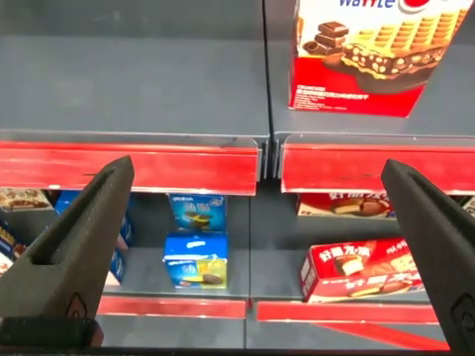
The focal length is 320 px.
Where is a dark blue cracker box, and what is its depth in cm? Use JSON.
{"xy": [195, 252], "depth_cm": 48.7}
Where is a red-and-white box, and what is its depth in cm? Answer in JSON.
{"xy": [371, 44], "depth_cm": 21.2}
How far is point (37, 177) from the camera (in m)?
0.264
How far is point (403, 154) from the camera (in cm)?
24.6
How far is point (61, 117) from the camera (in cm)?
26.8
